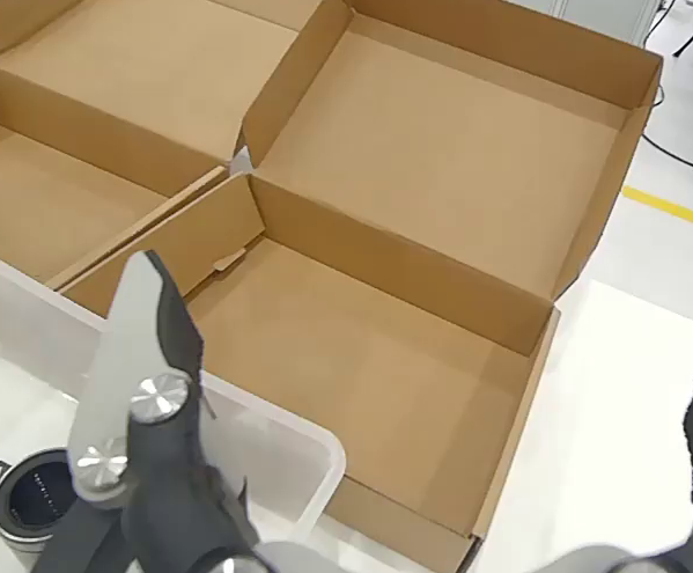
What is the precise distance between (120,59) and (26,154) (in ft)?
0.448

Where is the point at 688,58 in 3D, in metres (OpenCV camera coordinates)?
(2.117, -1.428, 2.987)

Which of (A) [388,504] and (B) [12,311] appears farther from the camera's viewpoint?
(B) [12,311]

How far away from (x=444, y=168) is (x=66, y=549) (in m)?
0.440

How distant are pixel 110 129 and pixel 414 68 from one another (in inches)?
12.15

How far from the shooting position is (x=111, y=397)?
9.9 centimetres

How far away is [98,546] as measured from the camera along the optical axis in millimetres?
89

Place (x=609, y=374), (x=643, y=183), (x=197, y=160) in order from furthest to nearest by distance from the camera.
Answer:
(x=643, y=183), (x=197, y=160), (x=609, y=374)

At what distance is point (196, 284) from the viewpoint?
504 millimetres

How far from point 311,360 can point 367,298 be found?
82 millimetres

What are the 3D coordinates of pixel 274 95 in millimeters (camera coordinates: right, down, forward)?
(-68, -174, 510)

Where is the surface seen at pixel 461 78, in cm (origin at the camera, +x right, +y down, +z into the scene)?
(10.3, -19.8, 50.2)

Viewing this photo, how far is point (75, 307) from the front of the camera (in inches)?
14.87

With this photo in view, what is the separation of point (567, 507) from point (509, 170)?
276mm

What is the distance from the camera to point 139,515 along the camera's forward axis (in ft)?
0.267

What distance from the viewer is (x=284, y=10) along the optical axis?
25.13 inches

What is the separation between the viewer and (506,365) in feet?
1.558

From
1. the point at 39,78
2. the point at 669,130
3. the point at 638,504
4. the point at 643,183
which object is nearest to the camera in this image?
the point at 638,504

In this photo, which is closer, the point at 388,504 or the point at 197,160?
the point at 388,504

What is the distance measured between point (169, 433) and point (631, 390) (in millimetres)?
463

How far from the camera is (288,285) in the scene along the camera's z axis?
524mm

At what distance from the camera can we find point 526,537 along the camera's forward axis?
0.373m

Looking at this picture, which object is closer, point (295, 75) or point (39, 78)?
point (295, 75)
